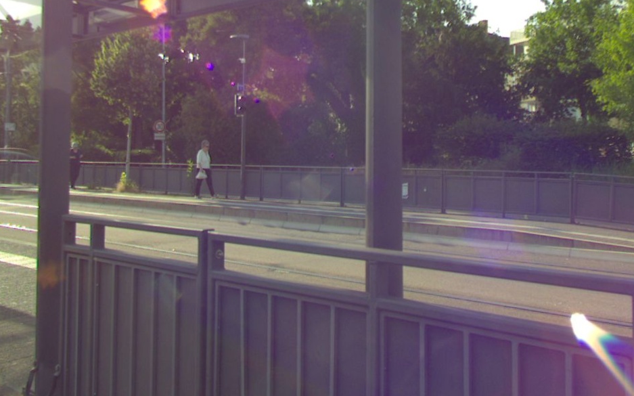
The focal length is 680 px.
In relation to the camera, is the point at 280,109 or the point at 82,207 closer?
the point at 82,207

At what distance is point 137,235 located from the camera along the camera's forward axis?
13255 millimetres

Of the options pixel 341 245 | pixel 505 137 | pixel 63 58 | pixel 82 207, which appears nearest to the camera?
pixel 63 58

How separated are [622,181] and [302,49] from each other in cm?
1465

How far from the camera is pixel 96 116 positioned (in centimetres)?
3767

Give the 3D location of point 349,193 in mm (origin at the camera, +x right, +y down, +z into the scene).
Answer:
(788, -127, 16818)

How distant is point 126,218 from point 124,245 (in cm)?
506

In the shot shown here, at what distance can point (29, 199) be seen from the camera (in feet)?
70.1

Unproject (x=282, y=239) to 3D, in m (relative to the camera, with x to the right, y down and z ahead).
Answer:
(-0.65, 0.74, 12.66)

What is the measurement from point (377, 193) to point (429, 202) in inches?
56.8

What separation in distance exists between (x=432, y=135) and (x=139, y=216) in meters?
16.9

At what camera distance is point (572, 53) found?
2925 cm

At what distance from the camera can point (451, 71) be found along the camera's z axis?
32646 mm

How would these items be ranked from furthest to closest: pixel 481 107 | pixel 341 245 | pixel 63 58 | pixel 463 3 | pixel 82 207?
pixel 463 3 > pixel 481 107 > pixel 82 207 > pixel 341 245 > pixel 63 58

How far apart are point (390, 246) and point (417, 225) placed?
0.78m

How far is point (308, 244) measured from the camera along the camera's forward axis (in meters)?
11.8

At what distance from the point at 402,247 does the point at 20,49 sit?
715 centimetres

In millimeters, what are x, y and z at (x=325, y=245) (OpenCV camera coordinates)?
(131, 785, 11868)

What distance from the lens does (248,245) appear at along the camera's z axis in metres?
12.0

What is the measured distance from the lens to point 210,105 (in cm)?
3206

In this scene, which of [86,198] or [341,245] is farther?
[86,198]

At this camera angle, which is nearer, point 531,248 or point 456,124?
point 531,248

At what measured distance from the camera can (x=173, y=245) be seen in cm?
1126
